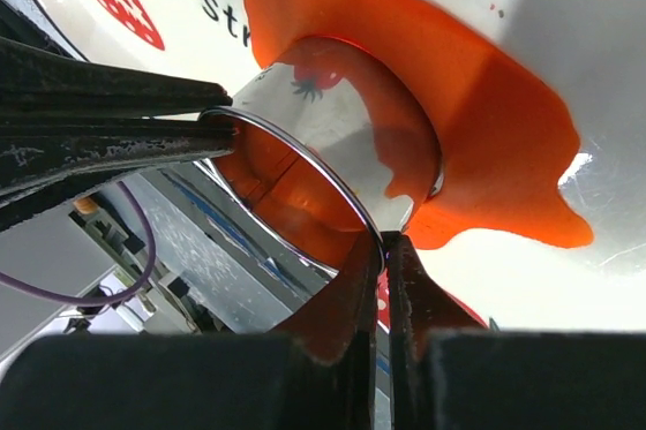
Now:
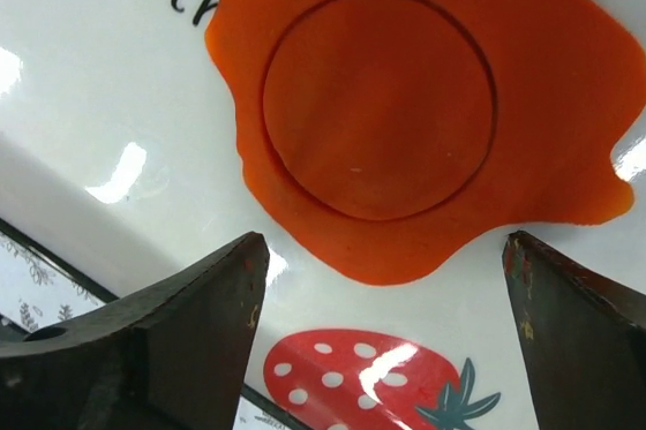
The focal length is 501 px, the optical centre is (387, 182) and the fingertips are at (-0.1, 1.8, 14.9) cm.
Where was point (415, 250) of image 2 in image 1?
[423, 229]
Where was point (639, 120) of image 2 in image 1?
[576, 162]
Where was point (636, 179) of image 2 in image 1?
[590, 216]
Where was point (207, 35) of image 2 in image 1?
[253, 53]
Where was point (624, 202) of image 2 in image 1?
[584, 235]
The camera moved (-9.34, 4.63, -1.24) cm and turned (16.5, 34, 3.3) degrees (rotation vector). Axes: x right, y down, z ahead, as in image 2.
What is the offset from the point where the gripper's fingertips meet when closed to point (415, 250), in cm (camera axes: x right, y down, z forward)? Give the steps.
In image 1: (423, 229)
Lens distortion: small
Without the rotation = (423, 229) rotated by (-16.5, -34, -3.3) degrees = (95, 415)
Parallax in x = 95 - 415 = -320 px
Pixels from centre = 95 - 387 = -292 px
Depth = (focal length * move right - pixels from centre * move ahead) / parallax = (501 * (-9.34) - (-292) * (-1.24)) / (-320) = (-4679.34 - 362.08) / (-320) = -5041.42 / (-320) = 15.8 cm
Right of the camera = (x - centre x) * depth / focal length = (415 - 387) * 15.8 / 501 = 0.9 cm
Down from the camera = (y - centre y) * depth / focal length = (250 - 182) * 15.8 / 501 = 2.1 cm
Offset = (right, down, depth) - fingertips = (0.9, 2.1, 15.8) - (-0.1, 1.8, 14.9) = (1.0, 0.3, 0.9) cm
If I closed now, would that point be between the fingertips? yes
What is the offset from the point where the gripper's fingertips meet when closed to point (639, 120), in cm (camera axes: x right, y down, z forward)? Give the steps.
In image 1: (576, 162)
Lens distortion: small
Without the rotation = (576, 162) rotated by (-16.5, -34, -3.3) degrees = (270, 309)
Parallax in x = 270 - 639 = -369 px
Pixels from centre = 270 - 387 = -117 px
Depth = (focal length * move right - pixels from centre * move ahead) / parallax = (501 * (-9.34) - (-117) * (-1.24)) / (-369) = (-4679.34 - 145.08) / (-369) = -4824.42 / (-369) = 13.1 cm
Right of the camera = (x - centre x) * depth / focal length = (639 - 387) * 13.1 / 501 = 6.6 cm
Down from the camera = (y - centre y) * depth / focal length = (120 - 182) * 13.1 / 501 = -1.6 cm
Offset = (right, down, depth) - fingertips = (6.6, -1.6, 13.1) - (-0.1, 1.8, 14.9) = (6.7, -3.4, -1.8) cm
If I closed now, would that point be between the fingertips? no
